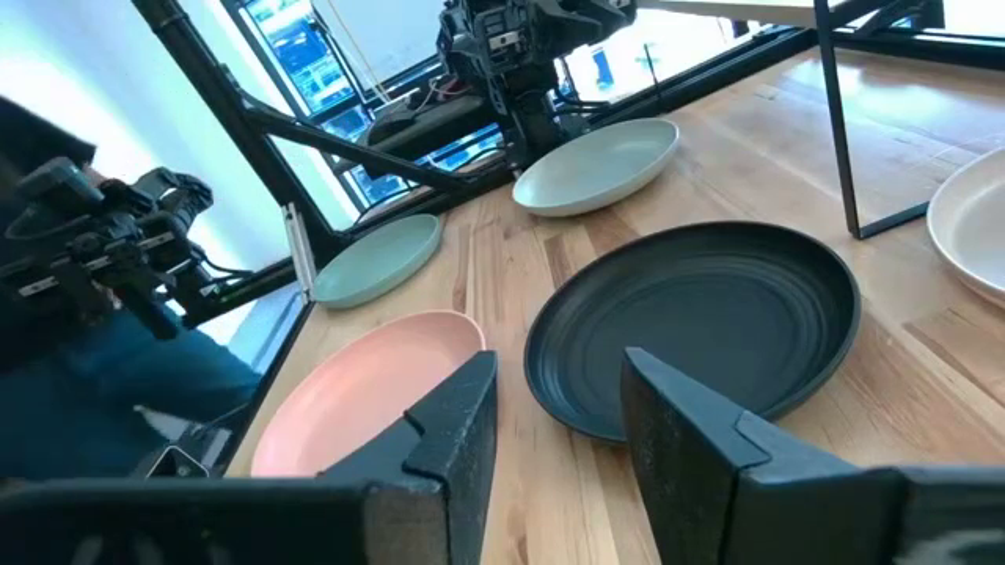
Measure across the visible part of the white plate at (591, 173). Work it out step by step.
Actual size ≈ 18.9 cm
Opposite edges: (517, 202), (679, 137)
Size in the image = √((679 − 517)² + (202 − 137)²) = 175 px
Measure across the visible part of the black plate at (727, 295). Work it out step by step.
Actual size ≈ 19.4 cm
Opposite edges: (524, 353), (860, 301)
Size in the image = √((860 − 524)² + (353 − 301)²) = 340 px
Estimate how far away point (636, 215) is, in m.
0.489
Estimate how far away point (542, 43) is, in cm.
52.3
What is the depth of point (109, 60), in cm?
277.7
